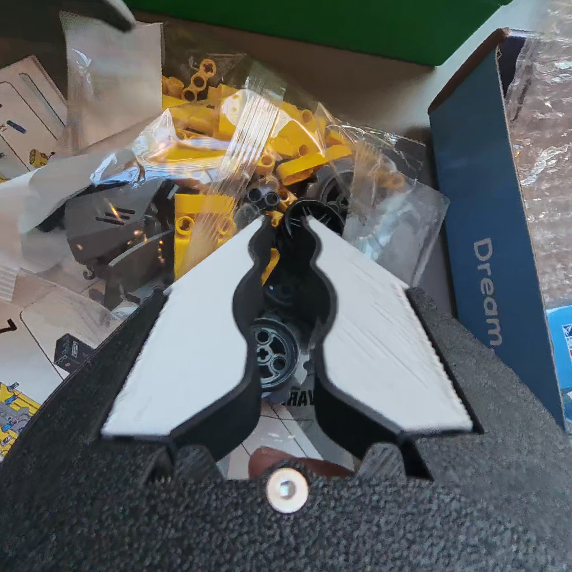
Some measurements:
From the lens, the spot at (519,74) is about 14.9cm away.
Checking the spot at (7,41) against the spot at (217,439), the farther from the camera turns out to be the spot at (7,41).
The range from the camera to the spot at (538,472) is 6.0cm.
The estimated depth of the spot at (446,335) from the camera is 8.4cm.
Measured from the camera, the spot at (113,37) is 14.0cm away.
